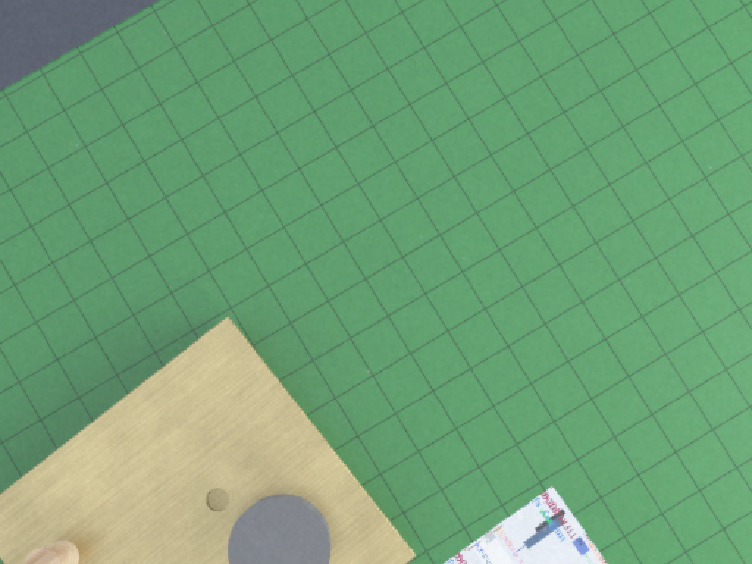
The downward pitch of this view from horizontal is 81°.
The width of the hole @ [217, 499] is 1.2cm.
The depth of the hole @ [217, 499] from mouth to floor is 0.6cm.
